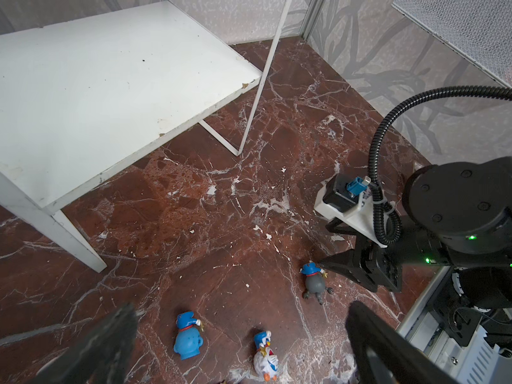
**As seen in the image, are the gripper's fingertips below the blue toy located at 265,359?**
no

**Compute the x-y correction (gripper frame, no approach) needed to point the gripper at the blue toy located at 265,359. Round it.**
0.03m right, then 0.20m down

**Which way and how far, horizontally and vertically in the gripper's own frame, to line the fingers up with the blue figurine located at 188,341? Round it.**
0.06m left, then 0.17m down

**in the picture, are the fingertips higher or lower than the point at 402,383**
higher

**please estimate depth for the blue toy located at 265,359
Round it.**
0.26m

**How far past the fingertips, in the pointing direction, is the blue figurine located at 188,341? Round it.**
0.09m

